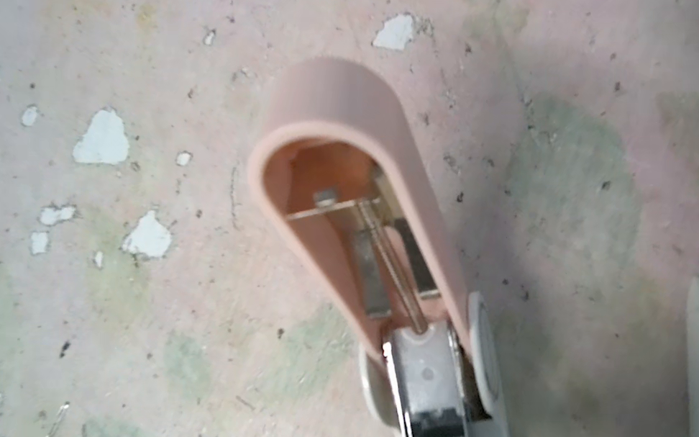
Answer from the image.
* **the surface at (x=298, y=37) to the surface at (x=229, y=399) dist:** 0.10 m.
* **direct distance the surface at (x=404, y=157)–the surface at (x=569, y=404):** 0.08 m.
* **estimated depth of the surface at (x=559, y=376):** 0.11 m.
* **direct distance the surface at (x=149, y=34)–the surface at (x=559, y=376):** 0.16 m.
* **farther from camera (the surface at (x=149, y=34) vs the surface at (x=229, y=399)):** The surface at (x=149, y=34).
